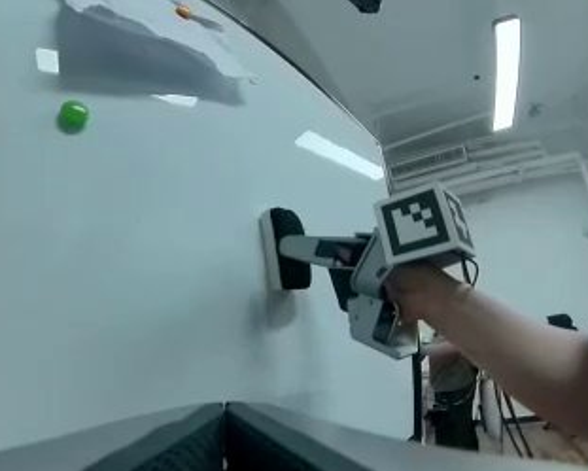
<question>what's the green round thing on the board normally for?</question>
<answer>Holding paper on a whiteboard</answer>
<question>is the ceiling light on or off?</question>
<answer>The ceiling light is on.</answer>
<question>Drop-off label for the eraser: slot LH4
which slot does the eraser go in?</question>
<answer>Slot LH4</answer>
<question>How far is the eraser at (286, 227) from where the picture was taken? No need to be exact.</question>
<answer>15 inches</answer>
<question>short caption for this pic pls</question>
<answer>Hand-held gripper wiping a whiteboard</answer>
